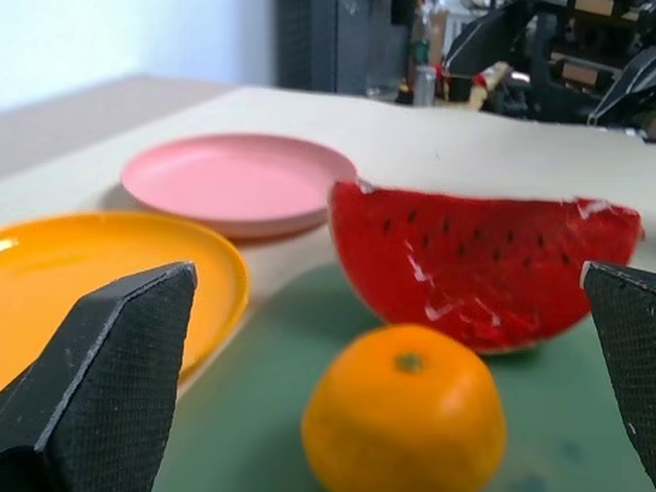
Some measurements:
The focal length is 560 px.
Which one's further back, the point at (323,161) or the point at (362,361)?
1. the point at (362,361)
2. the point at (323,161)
2. the point at (323,161)
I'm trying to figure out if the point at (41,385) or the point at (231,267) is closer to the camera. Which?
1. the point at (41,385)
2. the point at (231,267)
1. the point at (41,385)
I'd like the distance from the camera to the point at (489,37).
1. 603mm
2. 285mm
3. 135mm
2. 285mm
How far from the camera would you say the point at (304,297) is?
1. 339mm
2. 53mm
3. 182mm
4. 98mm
1. 339mm
